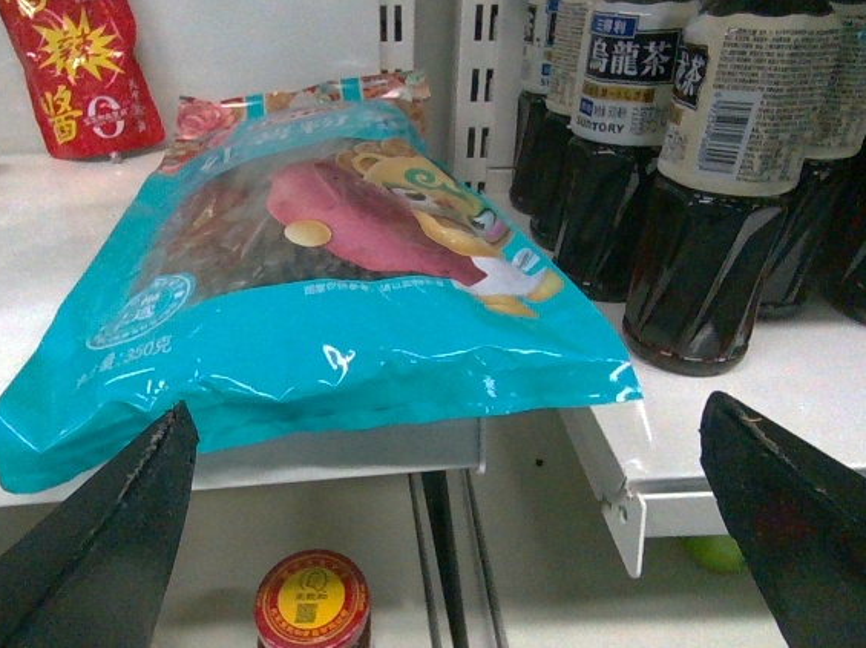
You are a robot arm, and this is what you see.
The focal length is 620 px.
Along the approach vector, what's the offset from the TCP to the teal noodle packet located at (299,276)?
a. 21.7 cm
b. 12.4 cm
b. 12.4 cm
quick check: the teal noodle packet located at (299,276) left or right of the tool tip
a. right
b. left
b. left
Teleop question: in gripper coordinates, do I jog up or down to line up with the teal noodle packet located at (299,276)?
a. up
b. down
b. down
